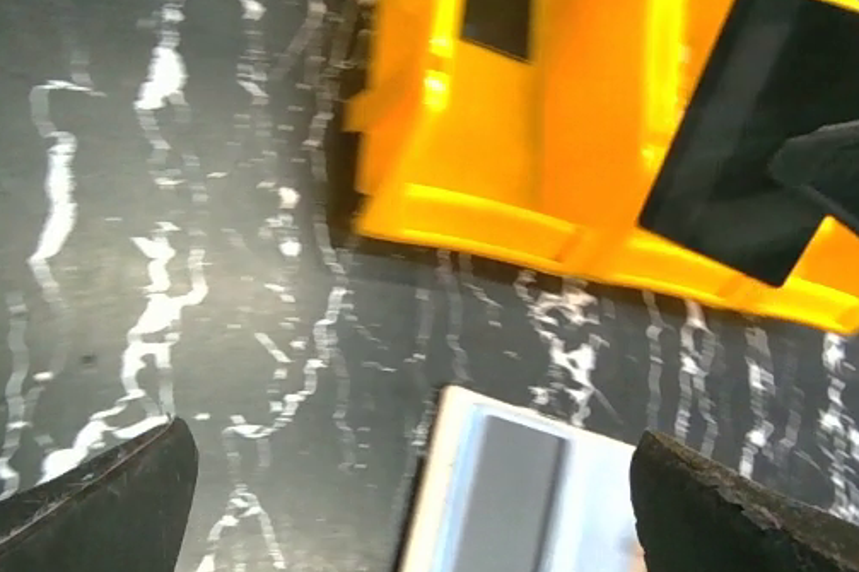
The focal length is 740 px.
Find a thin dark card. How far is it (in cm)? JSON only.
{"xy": [767, 128], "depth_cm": 22.4}
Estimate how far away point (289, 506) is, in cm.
32.1
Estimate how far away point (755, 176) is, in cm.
23.2
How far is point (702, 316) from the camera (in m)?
0.459
